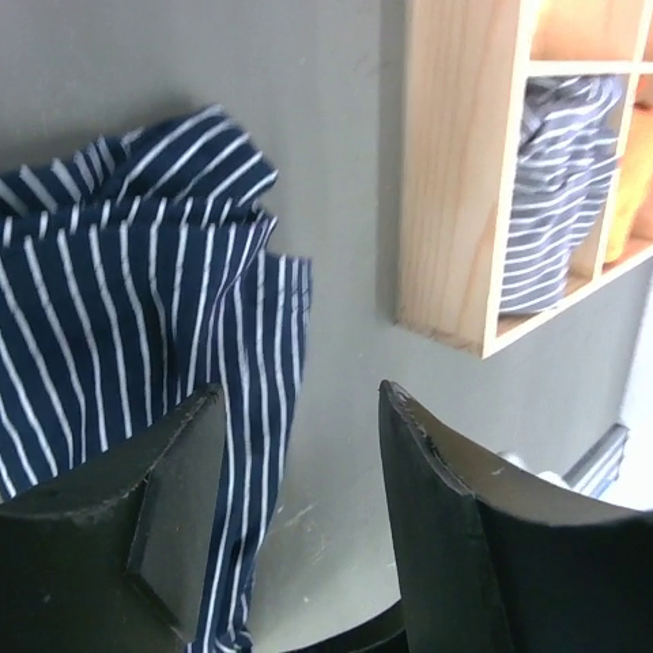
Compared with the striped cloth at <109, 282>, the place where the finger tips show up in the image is lower.
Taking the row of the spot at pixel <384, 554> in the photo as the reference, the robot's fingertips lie above it.
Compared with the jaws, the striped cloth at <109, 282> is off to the left.
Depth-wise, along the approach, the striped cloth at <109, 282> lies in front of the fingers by 0.4 in.
